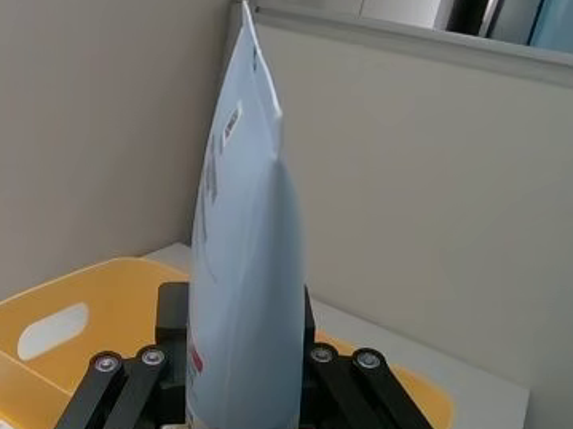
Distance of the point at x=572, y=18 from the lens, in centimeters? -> 235.4 centimeters
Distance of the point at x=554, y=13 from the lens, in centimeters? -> 237.0 centimeters
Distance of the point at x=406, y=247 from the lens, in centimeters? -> 78.0 centimeters
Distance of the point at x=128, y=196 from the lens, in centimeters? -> 77.2 centimeters
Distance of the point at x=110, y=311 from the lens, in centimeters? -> 53.4 centimeters
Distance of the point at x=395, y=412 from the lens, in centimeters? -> 14.3 centimeters
